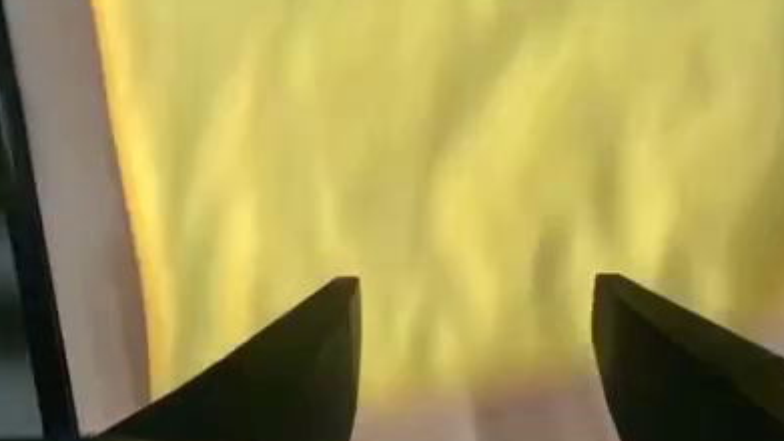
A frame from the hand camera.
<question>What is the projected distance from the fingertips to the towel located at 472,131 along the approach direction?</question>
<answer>About 11.4 cm along the axis.</answer>
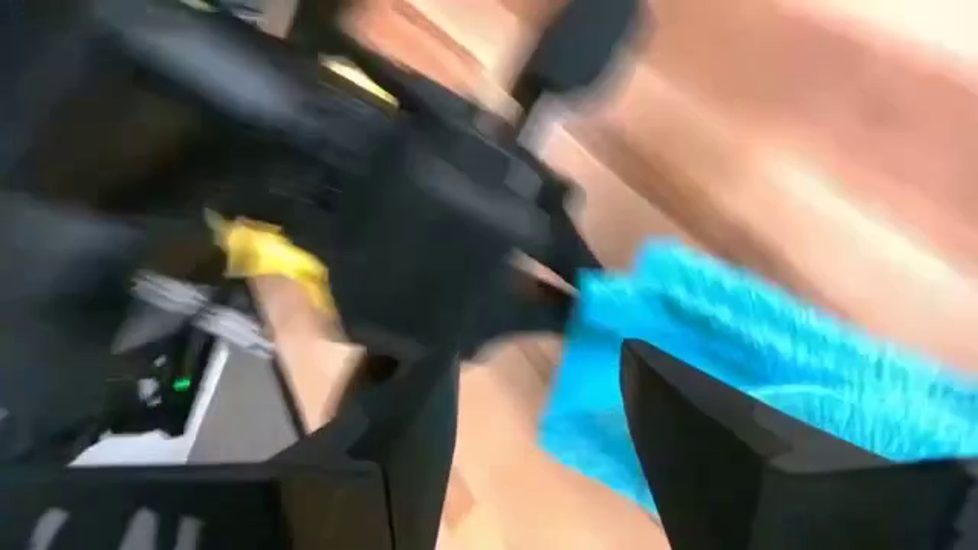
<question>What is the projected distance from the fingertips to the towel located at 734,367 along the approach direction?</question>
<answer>About 5.8 cm along the axis.</answer>
